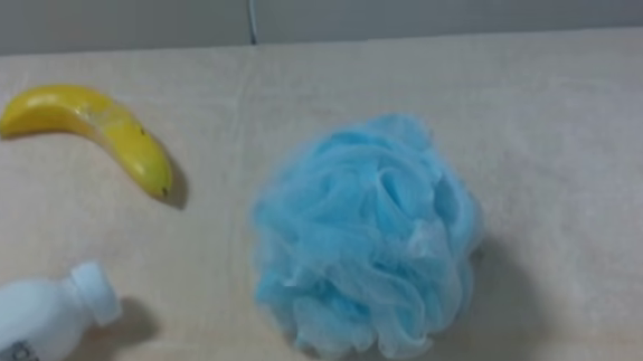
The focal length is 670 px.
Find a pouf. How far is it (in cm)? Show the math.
Pixel: (370, 236)
Edge pixels: (272, 314), (460, 180)
Span in the image = sqrt((460 - 272)^2 + (314 - 180)^2) = 231 px
Physical span ≈ 13.3 cm
Depth = focal length * physical span / span in the image = 670 * 13.3 / 231 = 38.6 cm
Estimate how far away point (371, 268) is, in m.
0.353
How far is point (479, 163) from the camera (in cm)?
47.5
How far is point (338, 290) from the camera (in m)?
0.370
